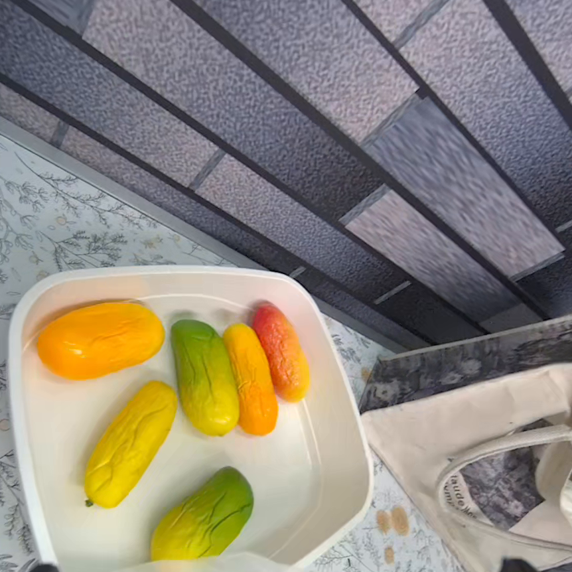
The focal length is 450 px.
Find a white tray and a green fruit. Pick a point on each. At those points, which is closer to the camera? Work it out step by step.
White tray: pixel (308, 468), depth ~ 55.0 cm
Green fruit: pixel (202, 523), depth ~ 38.6 cm
Compare the depths: 38.6 < 55.0
Answer: green fruit
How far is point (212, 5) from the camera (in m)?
0.391
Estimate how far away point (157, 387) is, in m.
0.426
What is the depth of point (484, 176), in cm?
53.8
